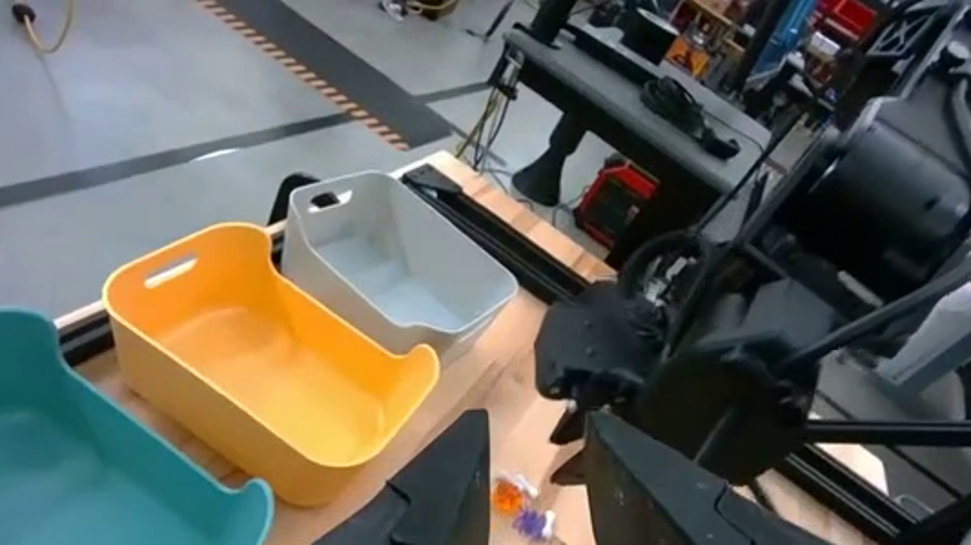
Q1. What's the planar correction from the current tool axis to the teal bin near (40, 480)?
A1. 26.9 cm to the left, then 14.0 cm down

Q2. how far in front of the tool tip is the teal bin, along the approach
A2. about 19.2 cm

